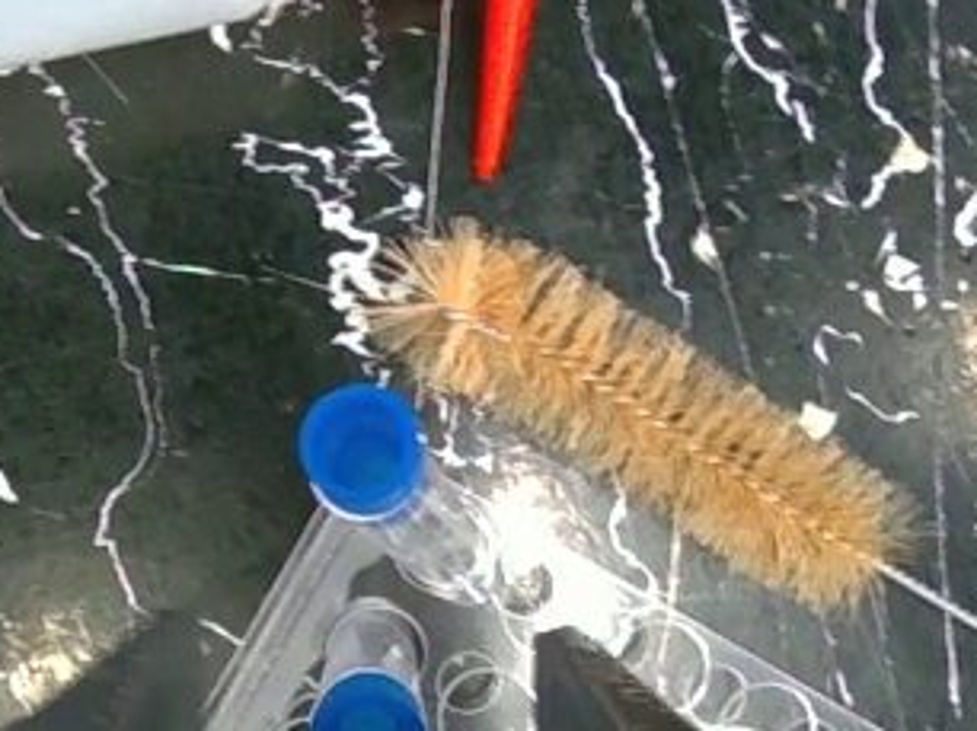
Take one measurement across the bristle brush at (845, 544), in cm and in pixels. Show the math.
Actual size ≈ 2.3 cm
Edges: (810, 604), (883, 480)
Apparent size = √((883 - 810)² + (604 - 480)²) = 144 px
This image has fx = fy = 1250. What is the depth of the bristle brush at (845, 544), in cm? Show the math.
Depth = focal length · actual size / apparent size = 1250 · 2.3 / 144 = 20.0 cm
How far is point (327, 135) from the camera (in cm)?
21.4
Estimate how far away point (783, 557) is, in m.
0.201
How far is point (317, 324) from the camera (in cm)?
21.4
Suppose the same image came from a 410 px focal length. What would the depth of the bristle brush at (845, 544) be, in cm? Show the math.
Depth = focal length · actual size / apparent size = 410 · 2.3 / 144 = 6.5 cm
